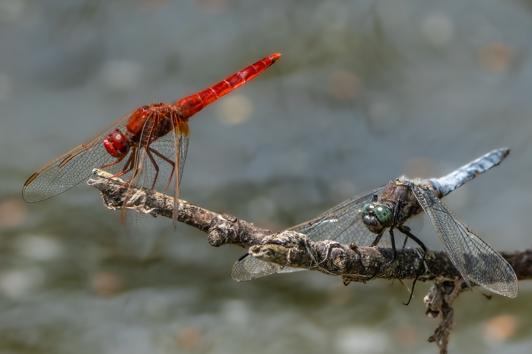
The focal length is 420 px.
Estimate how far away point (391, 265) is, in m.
0.057
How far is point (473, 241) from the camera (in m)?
0.061
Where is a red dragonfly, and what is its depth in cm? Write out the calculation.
Pixel: (137, 146)
Endpoints: (24, 199), (279, 55)
Size in the image = √((279 - 24)² + (199 - 55)²) = 293 px
Real size ≈ 4.2 cm
Depth = focal length × real size / size in the image = 420 × 4.2 / 293 = 6.0 cm
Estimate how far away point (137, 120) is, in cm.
5.8
